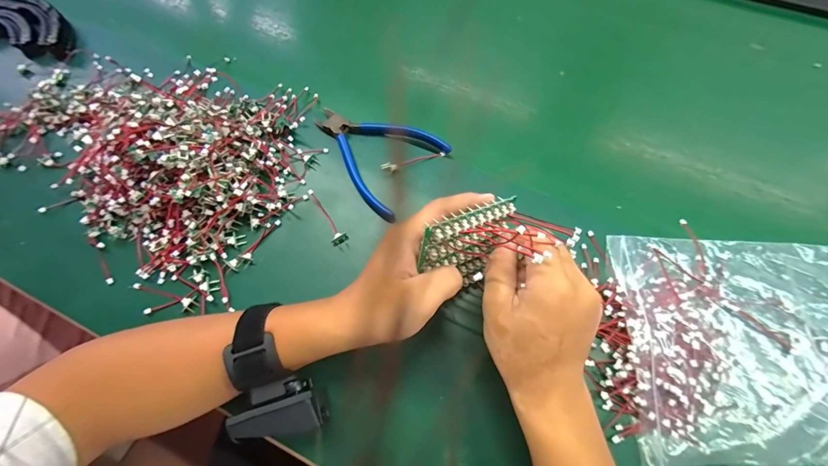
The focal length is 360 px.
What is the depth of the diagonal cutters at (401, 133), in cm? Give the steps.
Endpoints: (316, 123), (451, 151)
Real span ≈ 14.1 cm
Span in the image = √((451 - 316)² + (151 - 123)²) = 138 px
Distance from the camera = focal length × real span / span in the image = 360 × 14.1 / 138 = 36.8 cm
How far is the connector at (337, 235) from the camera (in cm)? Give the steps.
Endpoints: (308, 189), (346, 240)
Real span ≈ 6.1 cm
Span in the image = √((346 - 308)² + (240 - 189)²) = 64 px
Distance from the camera = focal length × real span / span in the image = 360 × 6.1 / 64 = 34.3 cm
